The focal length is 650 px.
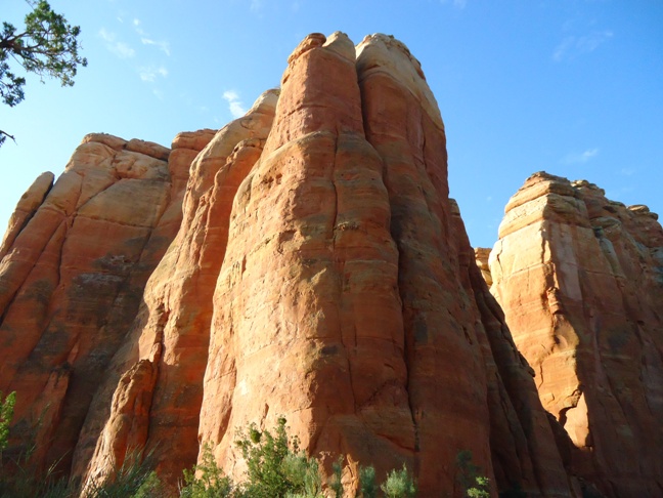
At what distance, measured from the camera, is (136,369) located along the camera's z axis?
2248 cm

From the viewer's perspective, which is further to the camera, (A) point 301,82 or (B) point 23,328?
(B) point 23,328

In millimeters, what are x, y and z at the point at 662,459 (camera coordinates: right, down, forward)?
(14392, 9143, 28266)

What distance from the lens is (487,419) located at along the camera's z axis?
55.0 ft

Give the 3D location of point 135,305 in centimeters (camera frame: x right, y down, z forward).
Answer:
(-919, 266, 3048)

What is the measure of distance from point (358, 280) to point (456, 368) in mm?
3288

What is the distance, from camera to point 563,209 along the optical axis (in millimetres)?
34781

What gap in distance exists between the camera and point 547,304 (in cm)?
3209

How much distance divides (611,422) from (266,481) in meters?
19.9

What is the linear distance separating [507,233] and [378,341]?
23.2 meters

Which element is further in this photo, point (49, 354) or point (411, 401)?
point (49, 354)

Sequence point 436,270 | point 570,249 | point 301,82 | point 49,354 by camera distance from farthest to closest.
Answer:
point 570,249 > point 49,354 > point 301,82 > point 436,270

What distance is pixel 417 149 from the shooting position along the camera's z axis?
79.4 feet

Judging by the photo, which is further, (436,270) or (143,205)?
(143,205)

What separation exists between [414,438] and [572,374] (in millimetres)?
17520

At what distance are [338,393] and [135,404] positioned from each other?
32.1ft

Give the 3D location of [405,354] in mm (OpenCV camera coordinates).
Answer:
(1863, 2634, 16328)

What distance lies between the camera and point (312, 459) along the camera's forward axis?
13281 millimetres

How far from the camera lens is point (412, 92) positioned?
2630cm

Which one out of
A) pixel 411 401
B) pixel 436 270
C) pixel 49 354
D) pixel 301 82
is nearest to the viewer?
pixel 411 401

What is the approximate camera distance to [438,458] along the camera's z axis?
14.4 m

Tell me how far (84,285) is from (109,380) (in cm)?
694

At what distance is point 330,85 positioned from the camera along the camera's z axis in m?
23.0
